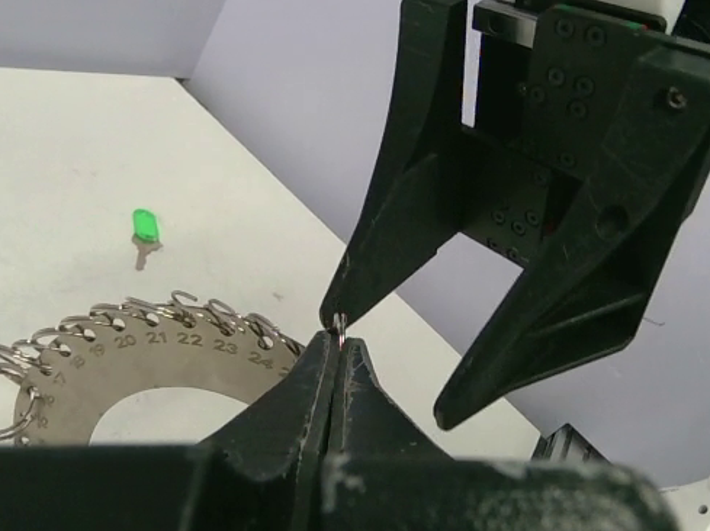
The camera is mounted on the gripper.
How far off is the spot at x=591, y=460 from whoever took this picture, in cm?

71.1 centimeters.

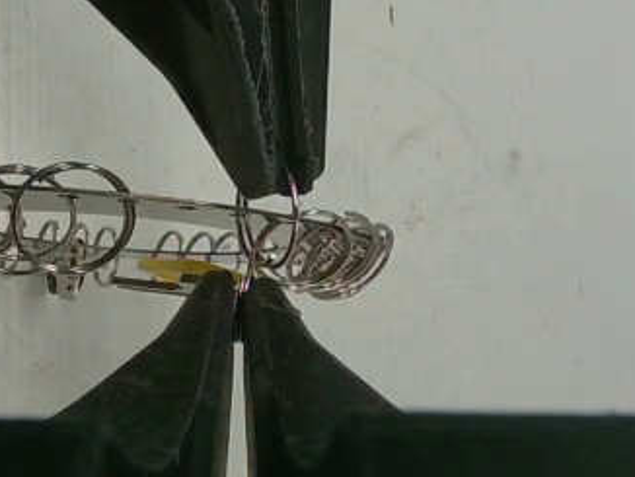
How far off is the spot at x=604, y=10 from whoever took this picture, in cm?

58.7 centimeters.

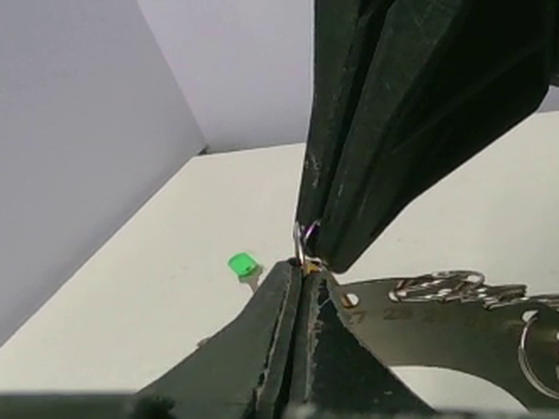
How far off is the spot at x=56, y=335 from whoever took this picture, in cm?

71.7 centimeters.

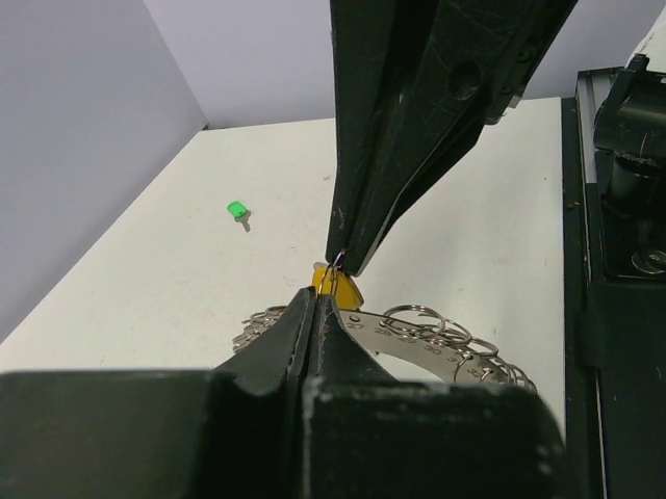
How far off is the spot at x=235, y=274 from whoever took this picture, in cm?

53.3 centimeters.

